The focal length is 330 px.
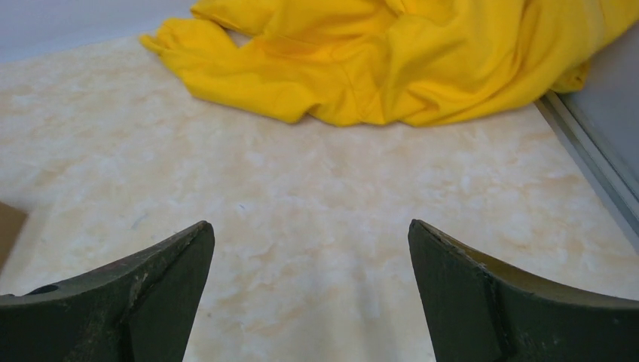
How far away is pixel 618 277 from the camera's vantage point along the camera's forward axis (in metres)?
0.240

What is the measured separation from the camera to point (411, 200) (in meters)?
0.295

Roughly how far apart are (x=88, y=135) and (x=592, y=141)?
0.554 meters

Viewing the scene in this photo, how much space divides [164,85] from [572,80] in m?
0.487

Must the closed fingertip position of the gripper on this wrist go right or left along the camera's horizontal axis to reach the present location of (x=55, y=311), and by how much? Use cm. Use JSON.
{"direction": "left", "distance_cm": 4.4}

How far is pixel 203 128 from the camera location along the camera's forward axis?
1.246ft

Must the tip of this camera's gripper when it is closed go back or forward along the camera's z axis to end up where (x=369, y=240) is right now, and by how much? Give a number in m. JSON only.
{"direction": "forward", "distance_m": 0.133}

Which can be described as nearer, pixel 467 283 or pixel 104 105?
pixel 467 283

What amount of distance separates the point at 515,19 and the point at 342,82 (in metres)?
0.174

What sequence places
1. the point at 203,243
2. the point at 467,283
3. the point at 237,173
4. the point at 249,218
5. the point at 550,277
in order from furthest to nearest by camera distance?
the point at 237,173 → the point at 249,218 → the point at 550,277 → the point at 203,243 → the point at 467,283

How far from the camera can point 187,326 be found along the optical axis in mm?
118

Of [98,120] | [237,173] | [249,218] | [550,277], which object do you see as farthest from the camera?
[98,120]

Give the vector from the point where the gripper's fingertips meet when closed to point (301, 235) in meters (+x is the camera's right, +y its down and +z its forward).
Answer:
(-0.012, 0.027, 0.144)

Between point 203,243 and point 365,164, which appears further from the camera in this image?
point 365,164

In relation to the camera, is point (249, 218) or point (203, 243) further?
point (249, 218)

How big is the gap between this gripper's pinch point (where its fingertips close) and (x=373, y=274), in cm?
13.8

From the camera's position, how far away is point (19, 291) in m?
0.304

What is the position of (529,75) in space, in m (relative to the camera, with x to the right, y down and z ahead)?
(0.196, -0.100, 0.301)

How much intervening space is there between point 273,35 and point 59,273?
1.080ft

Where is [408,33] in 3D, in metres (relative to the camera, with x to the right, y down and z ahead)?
(0.079, -0.133, 0.289)

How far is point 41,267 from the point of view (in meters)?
0.314

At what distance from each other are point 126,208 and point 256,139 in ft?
0.499

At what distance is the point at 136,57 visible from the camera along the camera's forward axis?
0.472m

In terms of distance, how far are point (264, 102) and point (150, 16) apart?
31.0cm

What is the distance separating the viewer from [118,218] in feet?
1.086

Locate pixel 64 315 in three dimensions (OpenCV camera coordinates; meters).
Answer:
(-0.048, 0.025, 0.060)

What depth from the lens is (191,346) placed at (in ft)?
0.843
